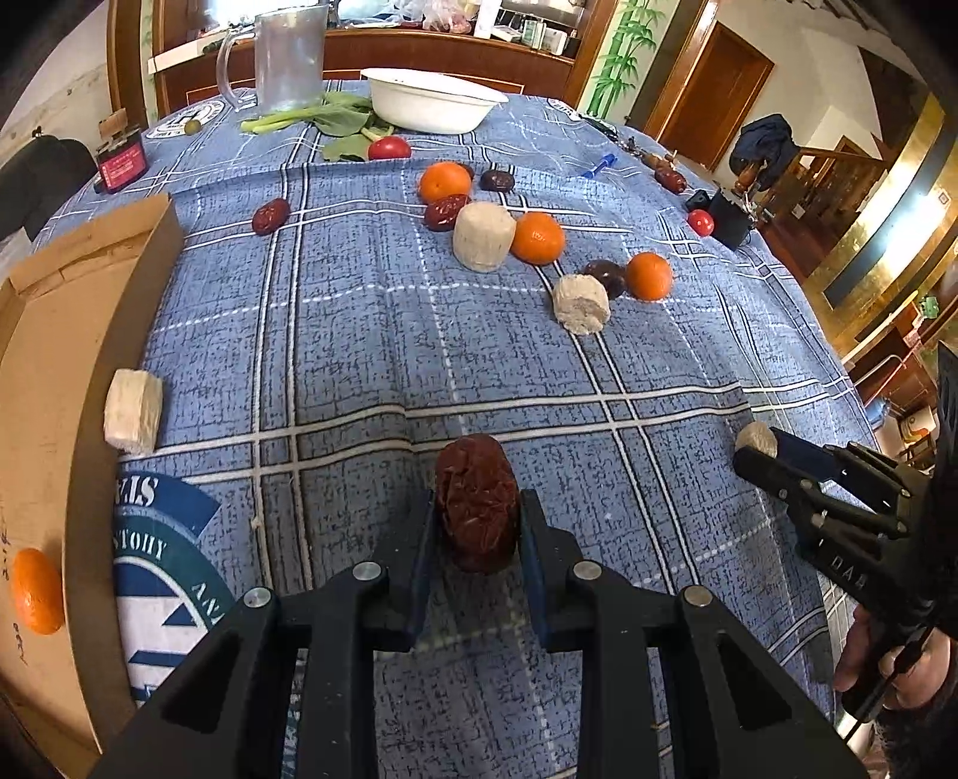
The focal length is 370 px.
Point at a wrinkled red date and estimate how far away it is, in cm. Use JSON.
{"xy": [477, 500], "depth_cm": 10.7}
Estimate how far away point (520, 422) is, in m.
0.154
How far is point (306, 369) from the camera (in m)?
0.145
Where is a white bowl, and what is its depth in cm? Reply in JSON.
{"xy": [431, 99], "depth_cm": 24.1}
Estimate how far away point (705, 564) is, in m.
0.135
